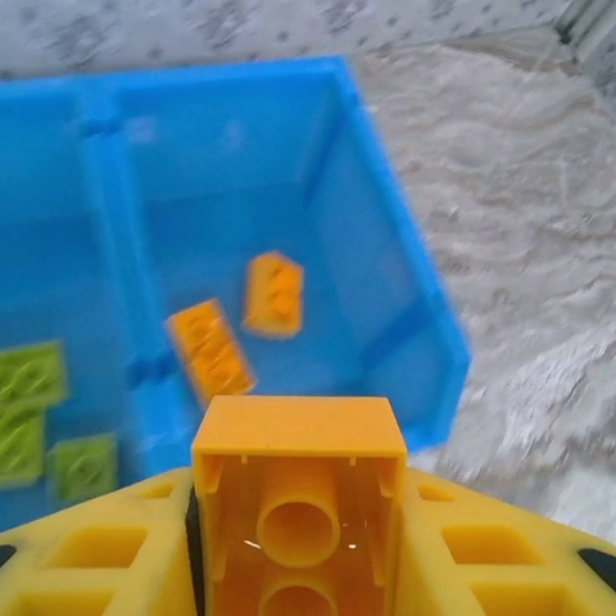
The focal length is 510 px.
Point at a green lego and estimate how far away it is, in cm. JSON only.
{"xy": [82, 462], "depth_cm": 28.1}
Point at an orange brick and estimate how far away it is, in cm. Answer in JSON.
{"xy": [299, 475], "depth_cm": 7.5}
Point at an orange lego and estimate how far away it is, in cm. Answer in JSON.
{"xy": [273, 311], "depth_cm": 32.9}
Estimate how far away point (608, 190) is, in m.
0.468
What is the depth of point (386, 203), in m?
0.281
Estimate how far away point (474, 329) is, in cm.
38.6
